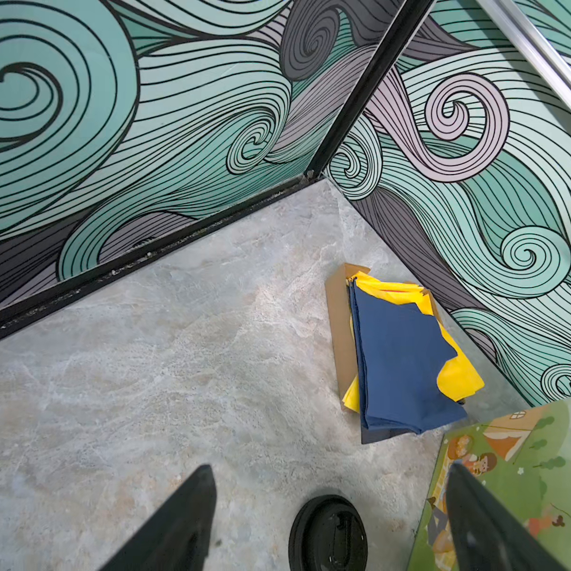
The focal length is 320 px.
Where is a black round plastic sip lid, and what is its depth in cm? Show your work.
Position in the image: (327, 546)
Endpoints: (290, 532), (365, 532)
Span in pixels = 365 - 290 = 75 px
Actual span ~ 8.2 cm
Depth = focal length * actual span / span in pixels = 320 * 8.2 / 75 = 35.0 cm
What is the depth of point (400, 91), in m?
0.612
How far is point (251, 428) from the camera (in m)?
0.368
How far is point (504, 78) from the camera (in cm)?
53.2
